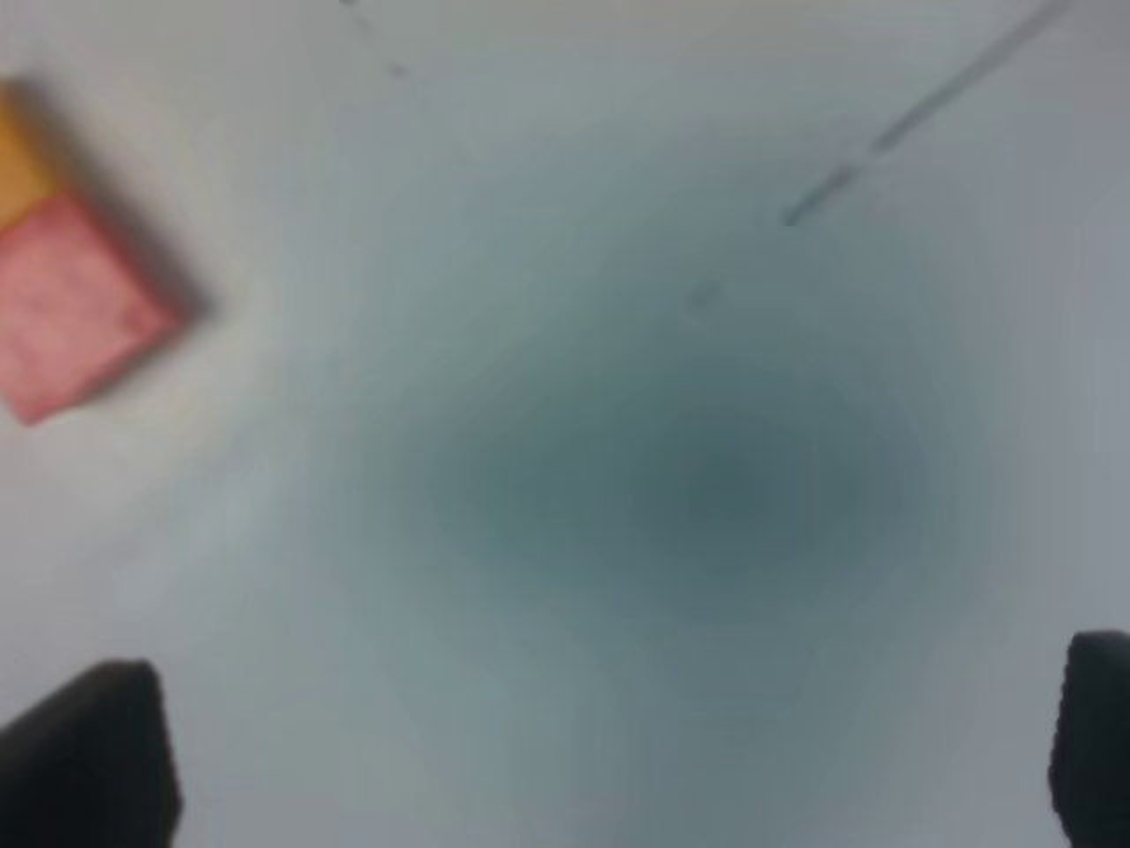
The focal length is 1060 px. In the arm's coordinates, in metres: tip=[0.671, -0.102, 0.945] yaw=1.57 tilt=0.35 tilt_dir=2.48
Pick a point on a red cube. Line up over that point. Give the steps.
Red cube: at (80, 310)
Spot straight below the gripper: (435, 470)
Error right in the image ~ -0.084 m
Error up in the image ~ 0.045 m
Image right, in the arm's axes = (cos(yaw), sin(yaw)) = (cos(1.57), sin(1.57)) = (0.001, 1.000)
Image up, in the arm's axes = (-sin(yaw), cos(yaw)) = (-1.000, 0.001)
Move = error right * image right + error up * image up = -0.084 * (0.001, 1.000) + 0.045 * (-1.000, 0.001) = (-0.045, -0.084) m
Target = tip + move = (0.671, -0.102) + (-0.045, -0.084) = (0.626, -0.186) m
Distance to move = sqrt((-0.045)**2 + (-0.084)**2) = 0.095 m
Lined up already (within 0.02 m)? 0.095 >= 0.02, so no
